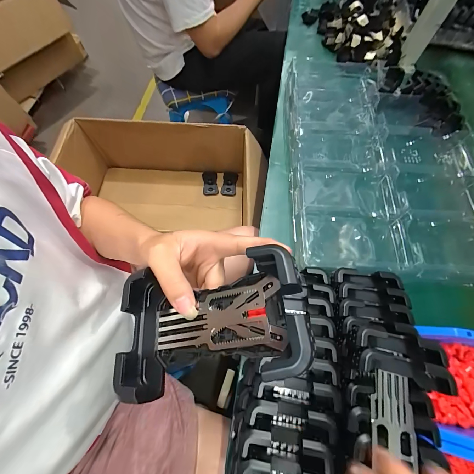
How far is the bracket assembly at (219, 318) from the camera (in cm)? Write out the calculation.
Edges: (115, 356), (310, 323)
Real span ≈ 14.7 cm
Apparent span = √((310 − 115)² + (356 − 323)²) = 198 px
Focal length ≈ 240 px
Depth = focal length × real span ÷ apparent span = 240 × 14.7 ÷ 198 = 17.8 cm
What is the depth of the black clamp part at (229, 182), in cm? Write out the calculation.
Edges: (231, 171), (227, 196)
Real span ≈ 10.0 cm
Apparent span = √((231 − 227)² + (196 − 171)²) = 25 px
Depth = focal length × real span ÷ apparent span = 240 × 10.0 ÷ 25 = 96.0 cm
